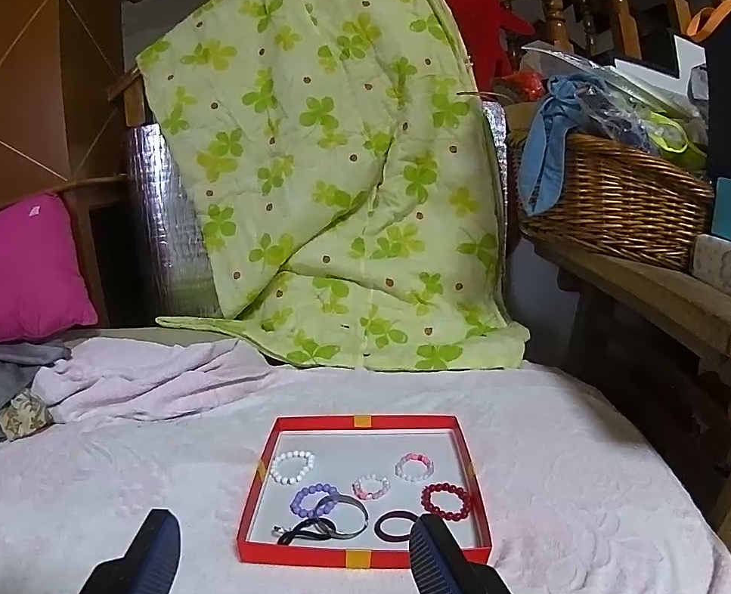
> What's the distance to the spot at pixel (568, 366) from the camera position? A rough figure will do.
127 centimetres
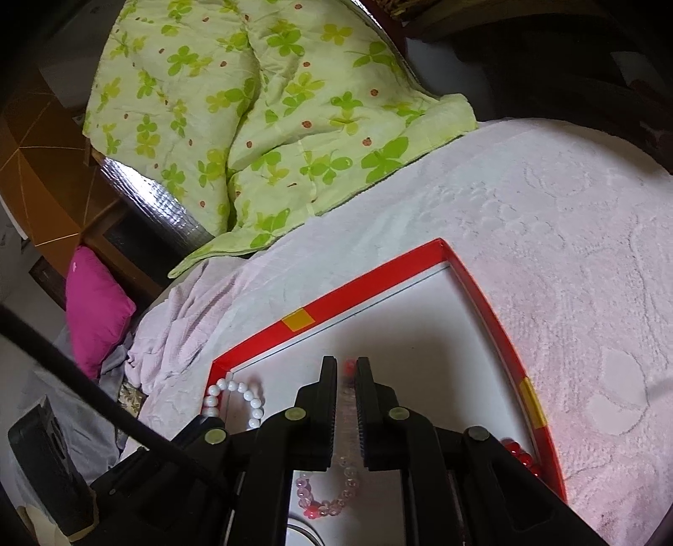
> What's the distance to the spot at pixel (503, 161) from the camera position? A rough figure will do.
23 centimetres
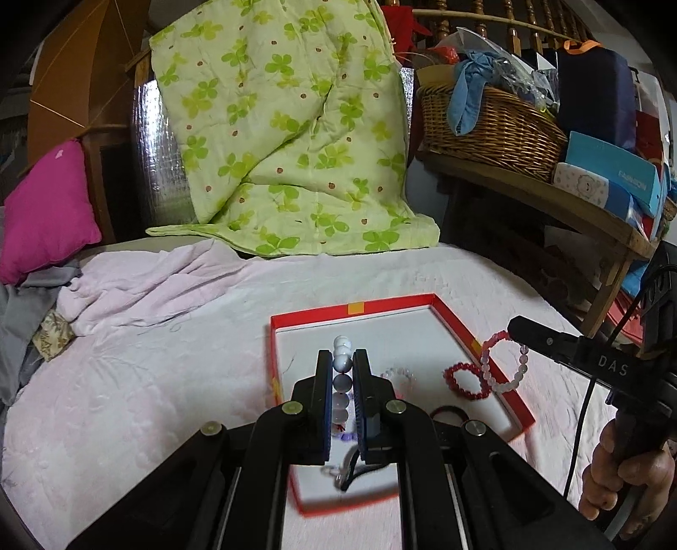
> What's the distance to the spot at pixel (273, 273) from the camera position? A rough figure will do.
53 centimetres
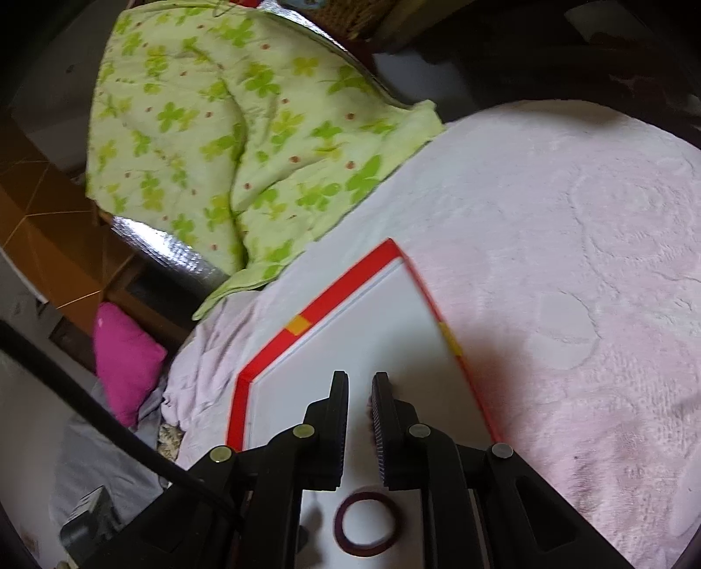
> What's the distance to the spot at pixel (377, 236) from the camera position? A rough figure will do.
33 centimetres
